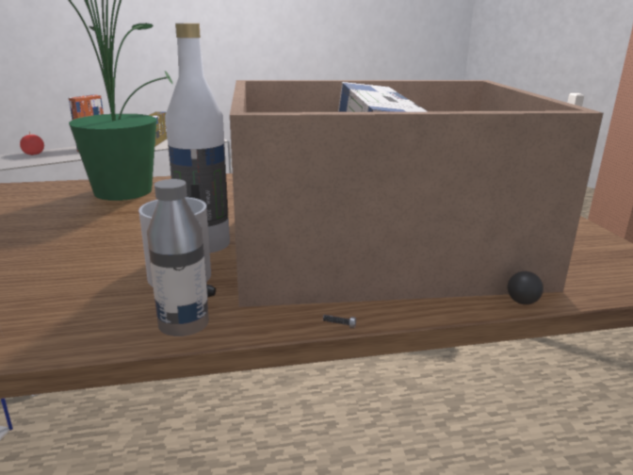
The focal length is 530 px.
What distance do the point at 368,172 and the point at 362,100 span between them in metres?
0.123

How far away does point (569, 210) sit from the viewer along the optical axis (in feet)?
2.004

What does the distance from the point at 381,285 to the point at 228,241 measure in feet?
0.850

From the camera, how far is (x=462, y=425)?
168.6 centimetres

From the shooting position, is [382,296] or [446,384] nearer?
[382,296]

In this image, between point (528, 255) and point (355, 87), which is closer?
point (528, 255)

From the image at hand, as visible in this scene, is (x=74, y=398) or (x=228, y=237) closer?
(x=228, y=237)

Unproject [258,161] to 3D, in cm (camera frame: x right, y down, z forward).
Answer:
(-6.0, -7.9, 54.5)

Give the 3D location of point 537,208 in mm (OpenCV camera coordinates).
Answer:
(254, -33, 605)

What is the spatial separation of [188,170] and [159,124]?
3.956 feet

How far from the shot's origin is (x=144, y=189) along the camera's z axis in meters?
0.965

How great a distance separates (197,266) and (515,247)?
368 mm

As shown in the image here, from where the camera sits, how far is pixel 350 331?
1.858 ft

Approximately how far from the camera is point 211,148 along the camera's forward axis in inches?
27.28

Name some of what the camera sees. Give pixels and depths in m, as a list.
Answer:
- bolt (340, 320): 0.570 m
- ball (525, 287): 0.603 m
- bottle (198, 137): 0.679 m

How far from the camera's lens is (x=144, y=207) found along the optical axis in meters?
0.647

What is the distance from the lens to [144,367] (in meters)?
0.521

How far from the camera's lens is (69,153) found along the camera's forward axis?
168.0 centimetres
